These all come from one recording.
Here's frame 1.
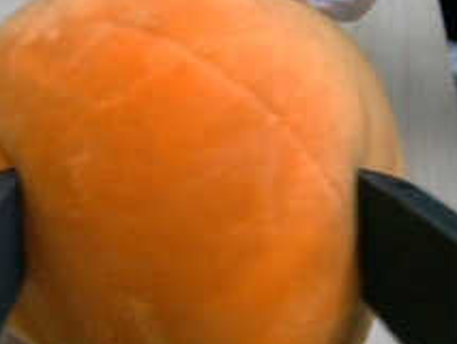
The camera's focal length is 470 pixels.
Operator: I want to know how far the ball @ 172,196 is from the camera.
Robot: 72 mm
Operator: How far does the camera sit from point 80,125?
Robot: 73 mm
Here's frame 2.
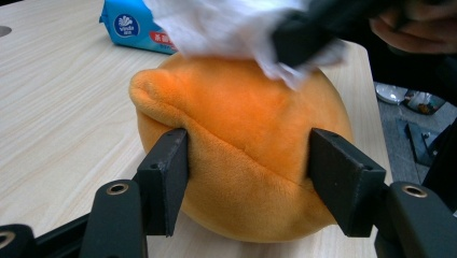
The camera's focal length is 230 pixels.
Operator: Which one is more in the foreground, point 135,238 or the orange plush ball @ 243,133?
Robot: point 135,238
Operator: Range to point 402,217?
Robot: 56 mm
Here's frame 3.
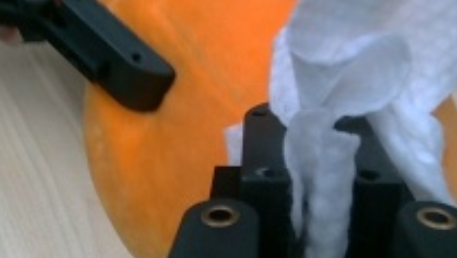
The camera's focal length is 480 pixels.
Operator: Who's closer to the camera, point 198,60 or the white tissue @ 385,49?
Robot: the white tissue @ 385,49
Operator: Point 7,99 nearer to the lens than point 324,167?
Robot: no
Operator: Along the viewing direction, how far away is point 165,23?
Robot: 131 mm
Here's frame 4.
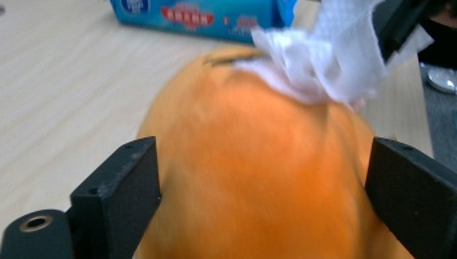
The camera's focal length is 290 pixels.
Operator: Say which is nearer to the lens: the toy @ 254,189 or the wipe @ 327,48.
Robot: the toy
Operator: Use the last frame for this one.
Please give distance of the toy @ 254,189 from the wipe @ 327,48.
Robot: 70 mm
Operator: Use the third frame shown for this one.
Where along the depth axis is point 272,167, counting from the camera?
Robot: 80 mm
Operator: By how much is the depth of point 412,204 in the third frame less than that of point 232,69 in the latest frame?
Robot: 28 mm
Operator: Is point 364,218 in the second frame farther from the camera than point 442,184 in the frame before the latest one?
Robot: no
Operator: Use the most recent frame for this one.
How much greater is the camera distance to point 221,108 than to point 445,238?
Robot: 31 mm
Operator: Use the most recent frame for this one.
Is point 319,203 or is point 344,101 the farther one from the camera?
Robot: point 344,101
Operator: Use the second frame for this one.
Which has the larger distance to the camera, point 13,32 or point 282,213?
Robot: point 13,32
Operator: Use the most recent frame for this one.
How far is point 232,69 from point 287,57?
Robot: 30 mm
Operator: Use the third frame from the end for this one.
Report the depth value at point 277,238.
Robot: 92 mm
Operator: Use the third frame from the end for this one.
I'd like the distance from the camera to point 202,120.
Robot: 87 mm
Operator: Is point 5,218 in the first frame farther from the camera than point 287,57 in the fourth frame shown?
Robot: no
